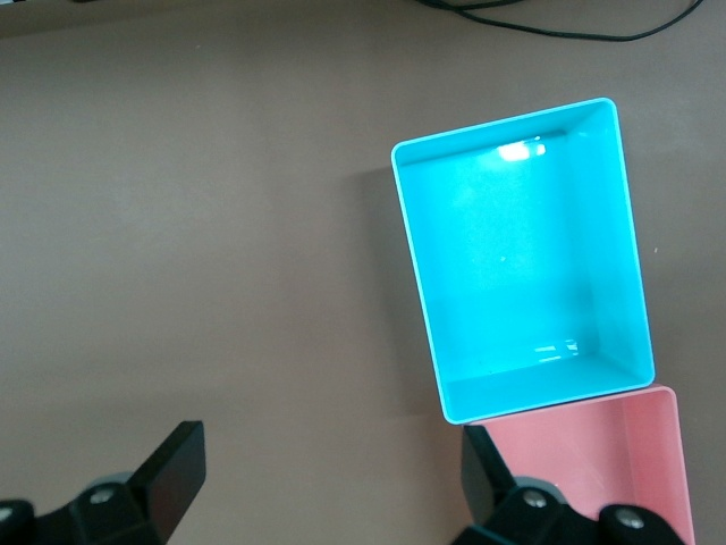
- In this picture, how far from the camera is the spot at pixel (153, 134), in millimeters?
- 574 mm
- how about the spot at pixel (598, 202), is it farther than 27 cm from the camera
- Yep
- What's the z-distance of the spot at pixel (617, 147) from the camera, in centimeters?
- 46.5 cm
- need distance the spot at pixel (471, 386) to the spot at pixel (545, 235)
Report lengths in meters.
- 0.219 m
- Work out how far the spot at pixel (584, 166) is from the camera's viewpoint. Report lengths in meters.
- 0.533 m
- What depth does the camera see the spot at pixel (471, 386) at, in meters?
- 0.572 m
